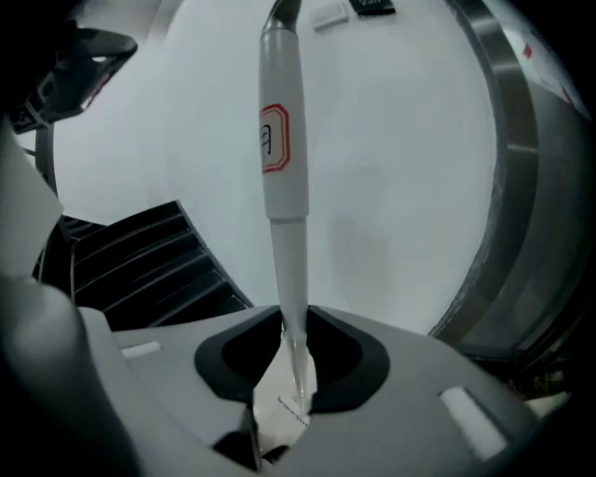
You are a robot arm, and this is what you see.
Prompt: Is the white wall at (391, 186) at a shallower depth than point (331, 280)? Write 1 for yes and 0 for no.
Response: 1

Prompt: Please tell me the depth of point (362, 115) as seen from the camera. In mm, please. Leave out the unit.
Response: 194

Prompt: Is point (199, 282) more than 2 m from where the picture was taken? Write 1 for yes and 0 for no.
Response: 0

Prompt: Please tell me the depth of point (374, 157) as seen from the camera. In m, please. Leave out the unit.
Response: 0.22

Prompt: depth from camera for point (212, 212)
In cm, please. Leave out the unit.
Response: 71

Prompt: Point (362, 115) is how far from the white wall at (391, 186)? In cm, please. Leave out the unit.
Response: 14

